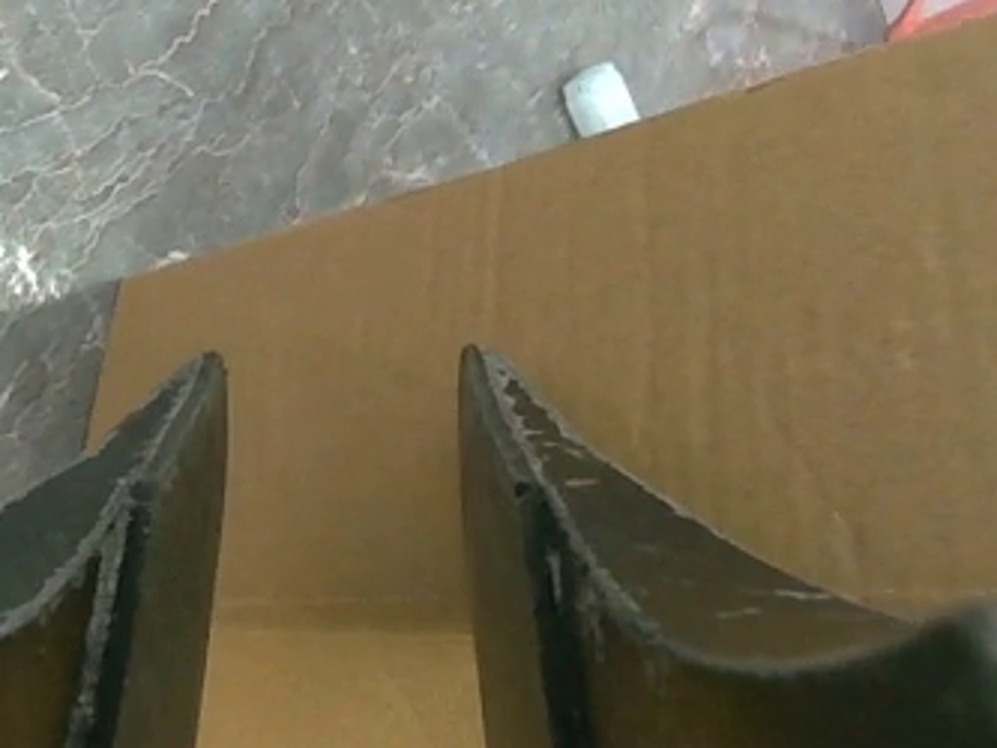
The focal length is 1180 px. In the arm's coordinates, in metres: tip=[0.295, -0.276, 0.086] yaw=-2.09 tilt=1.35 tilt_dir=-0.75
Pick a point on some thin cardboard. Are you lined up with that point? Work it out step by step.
Thin cardboard: at (932, 309)
Going straight down, the gripper lands at: (22, 459)
Gap right in the image ≈ 0.017 m
Gap up in the image ≈ -0.001 m
Image right, in the arm's axes = (cos(yaw), sin(yaw)) = (cos(-2.09), sin(-2.09)) = (-0.496, -0.868)
Image up, in the arm's axes = (-sin(yaw), cos(yaw)) = (0.868, -0.496)
Move = gap right * image right + gap up * image up = 0.017 * (-0.496, -0.868) + (-0.001) * (0.868, -0.496) = (-0.009, -0.014) m
New position = tip + move = (0.295, -0.276) + (-0.009, -0.014) = (0.286, -0.290) m
Distance to move = sqrt((-0.009)^2 + (-0.014)^2) = 0.017 m
Lined up (within 0.02 m)? 0.017 < 0.02, so yes
